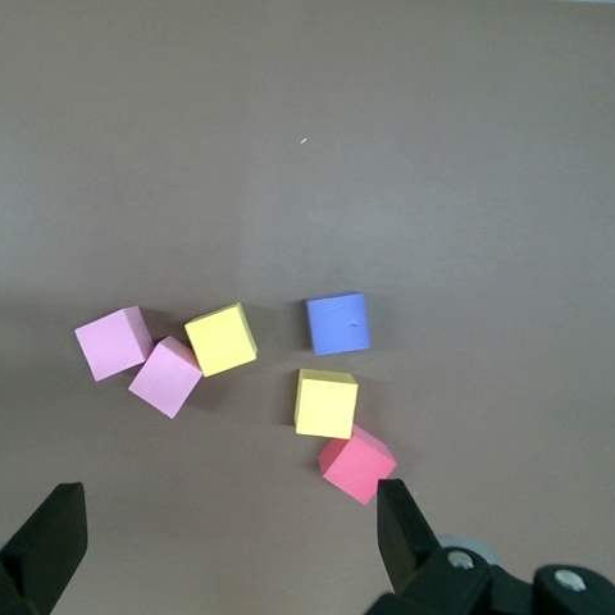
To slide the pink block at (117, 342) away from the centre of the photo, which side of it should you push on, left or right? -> right
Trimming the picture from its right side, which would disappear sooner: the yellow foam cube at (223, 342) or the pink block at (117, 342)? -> the yellow foam cube
